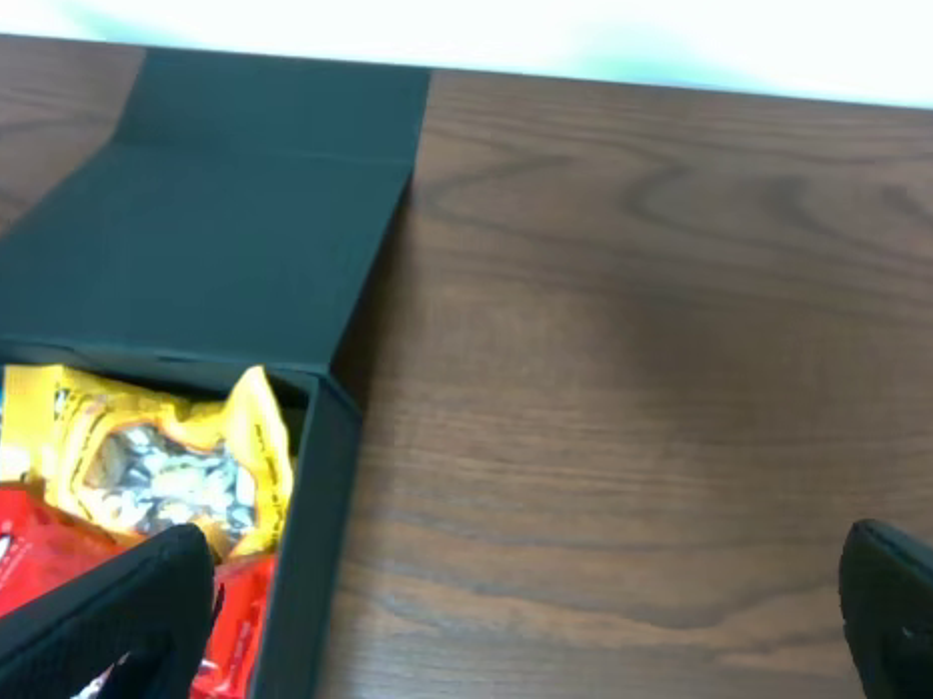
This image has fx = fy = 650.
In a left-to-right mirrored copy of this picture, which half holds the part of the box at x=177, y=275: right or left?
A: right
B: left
A
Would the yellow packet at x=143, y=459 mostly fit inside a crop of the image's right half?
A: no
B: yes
A
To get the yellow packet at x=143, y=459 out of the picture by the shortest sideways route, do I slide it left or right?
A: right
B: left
B
